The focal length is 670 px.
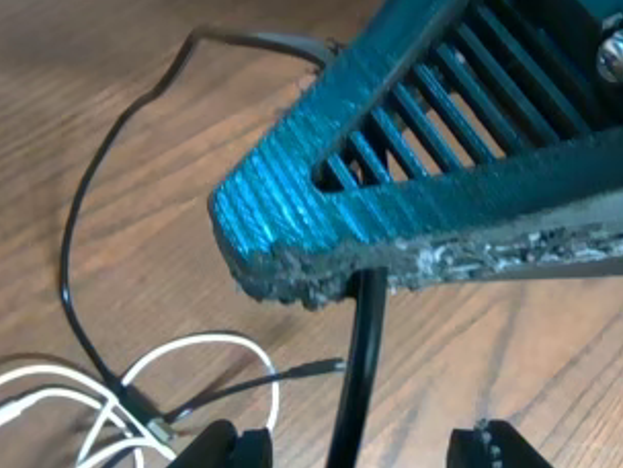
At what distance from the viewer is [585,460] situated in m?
0.421

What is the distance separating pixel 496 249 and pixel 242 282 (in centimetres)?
3.8

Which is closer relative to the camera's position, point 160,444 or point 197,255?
point 160,444

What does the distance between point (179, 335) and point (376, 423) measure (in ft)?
0.416

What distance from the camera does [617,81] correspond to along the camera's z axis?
0.091 metres

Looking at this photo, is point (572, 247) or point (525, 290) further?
point (525, 290)

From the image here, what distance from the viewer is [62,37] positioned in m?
0.419

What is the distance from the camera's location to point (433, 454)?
40.0 cm

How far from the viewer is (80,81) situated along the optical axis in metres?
0.414

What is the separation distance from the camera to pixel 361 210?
0.309 feet

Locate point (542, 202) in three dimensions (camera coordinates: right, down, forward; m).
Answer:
(0.031, -0.004, 0.088)

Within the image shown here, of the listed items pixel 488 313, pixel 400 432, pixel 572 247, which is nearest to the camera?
pixel 572 247

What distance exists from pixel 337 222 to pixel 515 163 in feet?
0.086

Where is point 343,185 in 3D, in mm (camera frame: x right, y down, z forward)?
(5, -7, 98)

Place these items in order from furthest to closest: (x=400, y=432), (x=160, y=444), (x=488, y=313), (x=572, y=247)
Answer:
(x=488, y=313), (x=400, y=432), (x=160, y=444), (x=572, y=247)

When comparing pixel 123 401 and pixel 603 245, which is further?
pixel 123 401

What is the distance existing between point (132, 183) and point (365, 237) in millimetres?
333

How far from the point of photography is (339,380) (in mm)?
398

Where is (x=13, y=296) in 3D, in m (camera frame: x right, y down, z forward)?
(-0.160, 0.033, 0.371)

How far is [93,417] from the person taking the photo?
364 mm

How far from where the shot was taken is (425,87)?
0.338ft

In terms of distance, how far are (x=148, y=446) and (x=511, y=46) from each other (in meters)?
0.323

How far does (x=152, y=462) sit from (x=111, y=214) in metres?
0.141
